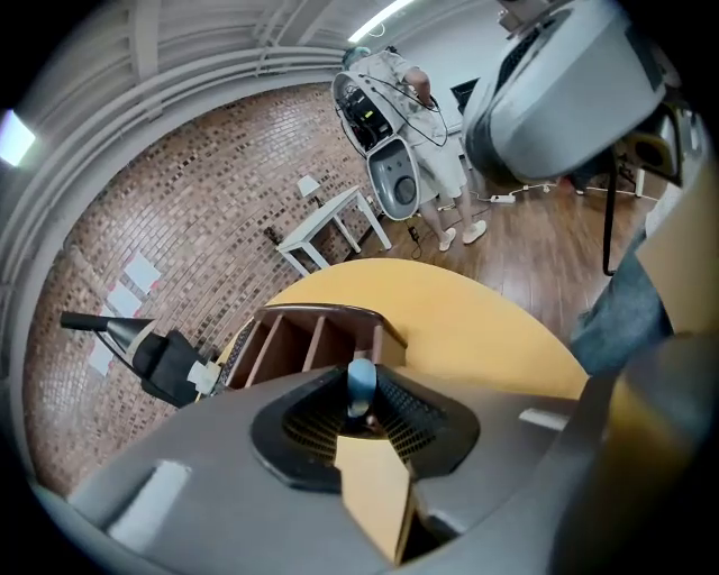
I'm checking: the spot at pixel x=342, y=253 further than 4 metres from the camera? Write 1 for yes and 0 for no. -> 0
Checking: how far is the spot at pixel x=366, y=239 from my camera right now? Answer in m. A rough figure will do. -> About 2.4 metres.
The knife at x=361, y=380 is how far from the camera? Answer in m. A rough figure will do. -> About 0.1 metres.
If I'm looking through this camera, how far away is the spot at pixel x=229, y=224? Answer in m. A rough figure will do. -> About 1.3 metres.
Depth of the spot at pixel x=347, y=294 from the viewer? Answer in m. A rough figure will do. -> About 0.3 metres.
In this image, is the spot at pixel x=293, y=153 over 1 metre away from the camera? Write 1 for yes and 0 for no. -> 1
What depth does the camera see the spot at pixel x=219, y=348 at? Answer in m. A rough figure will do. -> About 1.3 metres.
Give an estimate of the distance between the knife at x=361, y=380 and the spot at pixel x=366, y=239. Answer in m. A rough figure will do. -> About 2.4 metres.
